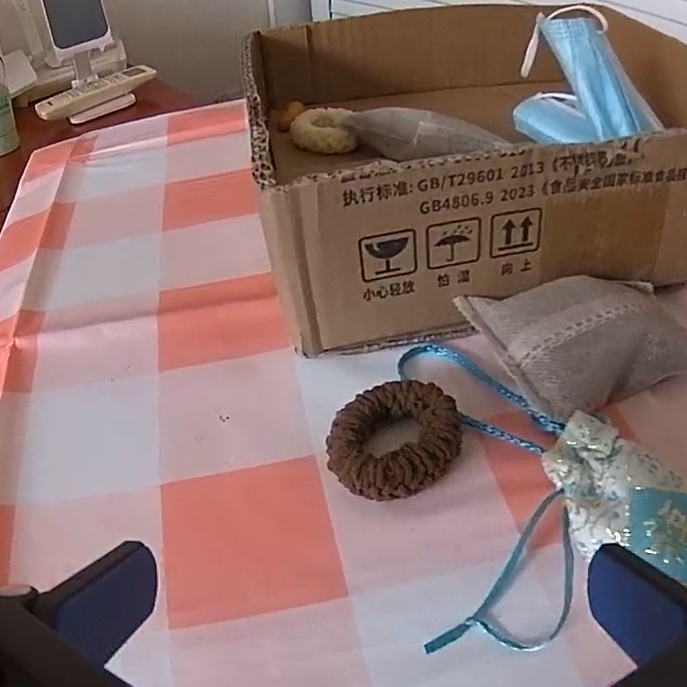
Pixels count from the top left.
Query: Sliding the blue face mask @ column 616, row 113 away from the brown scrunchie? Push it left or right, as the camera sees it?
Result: Right.
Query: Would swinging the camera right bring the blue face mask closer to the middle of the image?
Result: Yes.
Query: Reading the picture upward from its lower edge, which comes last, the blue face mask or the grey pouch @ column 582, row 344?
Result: The blue face mask.
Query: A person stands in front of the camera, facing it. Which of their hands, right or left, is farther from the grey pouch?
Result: Right.
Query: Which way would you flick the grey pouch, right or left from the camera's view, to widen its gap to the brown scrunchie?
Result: Right.
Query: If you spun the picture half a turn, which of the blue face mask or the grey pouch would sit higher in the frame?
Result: The grey pouch.
